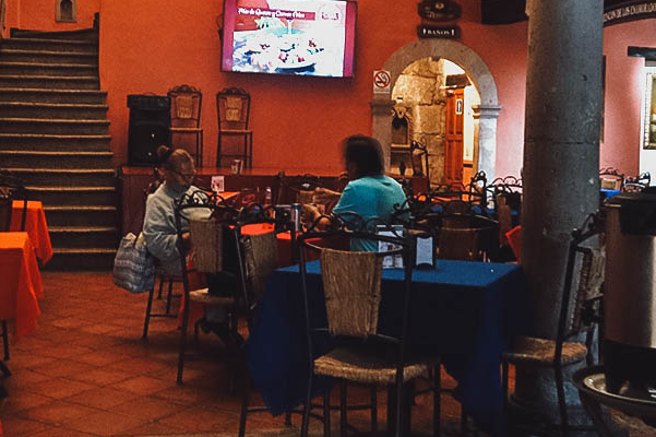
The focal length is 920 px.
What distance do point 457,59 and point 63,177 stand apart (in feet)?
16.6

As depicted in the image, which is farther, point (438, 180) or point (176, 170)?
point (438, 180)

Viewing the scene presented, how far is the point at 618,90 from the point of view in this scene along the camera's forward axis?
13.1m

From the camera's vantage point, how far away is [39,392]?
432 centimetres

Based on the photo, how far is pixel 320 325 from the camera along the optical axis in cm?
351

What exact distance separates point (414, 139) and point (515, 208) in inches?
381

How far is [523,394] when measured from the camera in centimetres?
420

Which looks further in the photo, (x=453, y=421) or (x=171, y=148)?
(x=171, y=148)

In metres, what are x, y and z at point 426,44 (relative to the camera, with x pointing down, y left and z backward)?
(-2.13, -1.20, -11.21)

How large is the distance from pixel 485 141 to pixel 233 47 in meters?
3.41

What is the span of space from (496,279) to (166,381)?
189 centimetres

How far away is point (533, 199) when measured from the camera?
4.13 meters

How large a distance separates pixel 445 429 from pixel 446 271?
80 centimetres

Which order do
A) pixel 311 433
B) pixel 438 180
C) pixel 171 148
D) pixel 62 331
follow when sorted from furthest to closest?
pixel 438 180
pixel 171 148
pixel 62 331
pixel 311 433

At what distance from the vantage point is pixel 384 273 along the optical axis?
3.45 metres

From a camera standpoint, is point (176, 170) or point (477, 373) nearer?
point (477, 373)

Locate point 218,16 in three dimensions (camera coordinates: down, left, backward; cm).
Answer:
(-234, 127, -1053)

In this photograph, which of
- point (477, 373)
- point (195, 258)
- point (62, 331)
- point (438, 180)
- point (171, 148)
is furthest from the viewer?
point (438, 180)

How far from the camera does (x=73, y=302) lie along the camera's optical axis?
22.0ft

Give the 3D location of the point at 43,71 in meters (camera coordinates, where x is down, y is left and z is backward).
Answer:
(-1.76, 3.42, -10.78)

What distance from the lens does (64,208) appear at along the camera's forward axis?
8.91 m

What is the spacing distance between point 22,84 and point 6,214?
5.86 meters

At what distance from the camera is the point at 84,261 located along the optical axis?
8.40 metres
